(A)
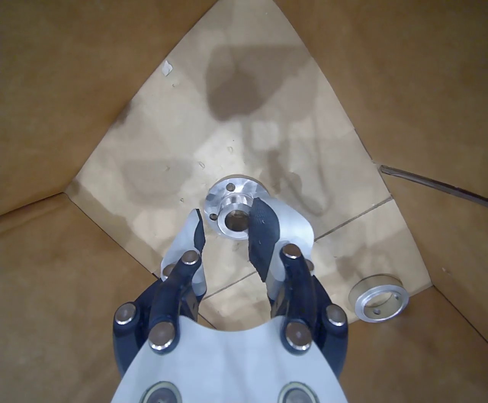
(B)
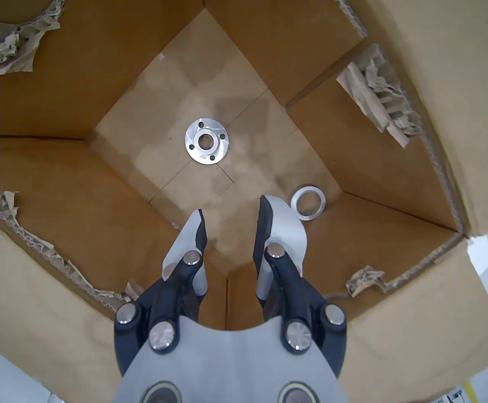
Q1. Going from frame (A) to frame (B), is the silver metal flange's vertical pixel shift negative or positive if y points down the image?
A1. negative

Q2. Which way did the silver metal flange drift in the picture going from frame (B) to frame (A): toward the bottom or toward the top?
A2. toward the bottom

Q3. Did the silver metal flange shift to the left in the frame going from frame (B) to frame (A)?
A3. no

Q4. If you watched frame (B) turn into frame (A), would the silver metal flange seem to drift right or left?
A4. right

